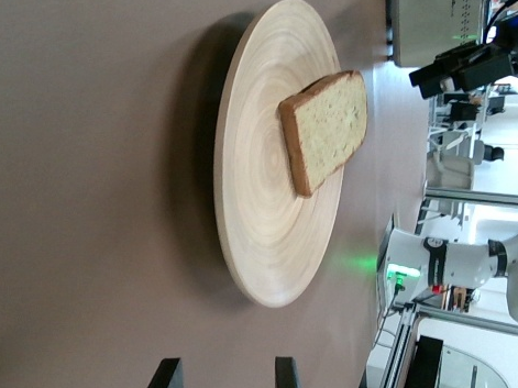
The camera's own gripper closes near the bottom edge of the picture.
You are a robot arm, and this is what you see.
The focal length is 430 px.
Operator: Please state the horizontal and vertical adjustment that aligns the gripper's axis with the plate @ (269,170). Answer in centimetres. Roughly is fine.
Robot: 2 right; 9 up
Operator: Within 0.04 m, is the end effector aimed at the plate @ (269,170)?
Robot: No.
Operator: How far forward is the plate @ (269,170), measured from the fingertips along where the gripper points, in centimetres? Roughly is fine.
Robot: 28
